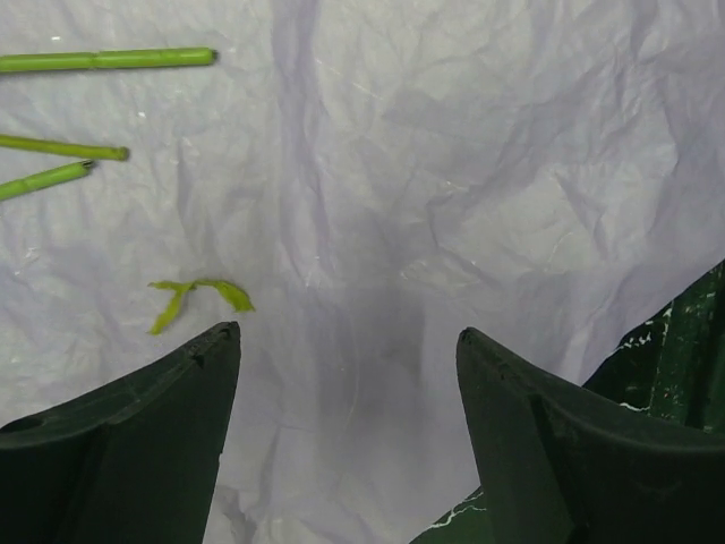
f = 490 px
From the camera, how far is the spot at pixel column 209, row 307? 18.9 centimetres
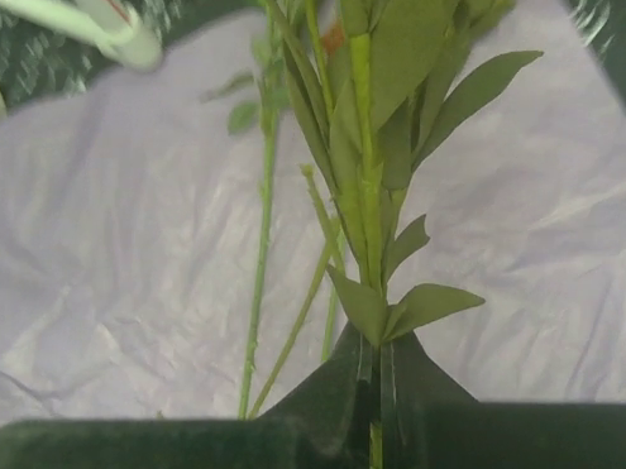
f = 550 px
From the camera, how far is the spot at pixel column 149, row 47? 47.1 centimetres
